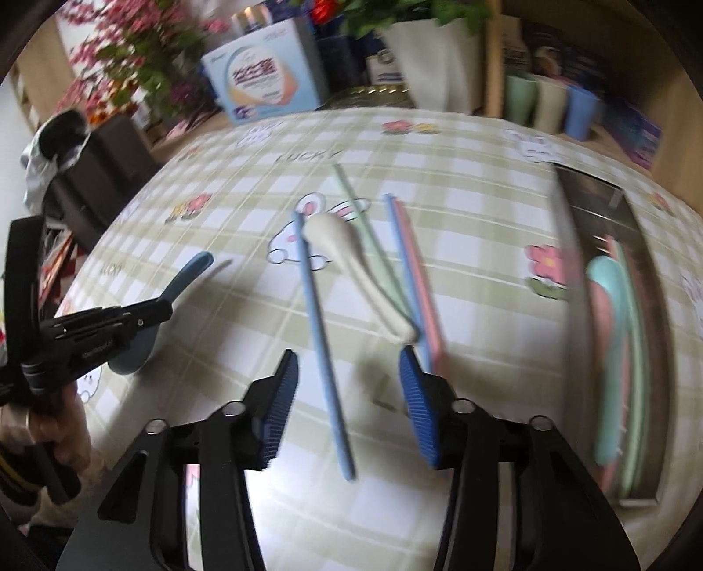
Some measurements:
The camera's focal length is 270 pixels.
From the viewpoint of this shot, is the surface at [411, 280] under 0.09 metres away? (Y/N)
N

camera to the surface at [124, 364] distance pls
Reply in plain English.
It's 0.168 metres away.

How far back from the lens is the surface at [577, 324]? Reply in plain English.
About 0.123 metres.

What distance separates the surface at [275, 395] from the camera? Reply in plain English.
I'd estimate 0.083 metres.

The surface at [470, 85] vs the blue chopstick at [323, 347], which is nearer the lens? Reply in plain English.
Pretty sure it's the blue chopstick at [323, 347].

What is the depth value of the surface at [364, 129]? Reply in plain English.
Its depth is about 0.340 metres.

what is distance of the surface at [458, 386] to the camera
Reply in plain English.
0.143 metres, roughly.

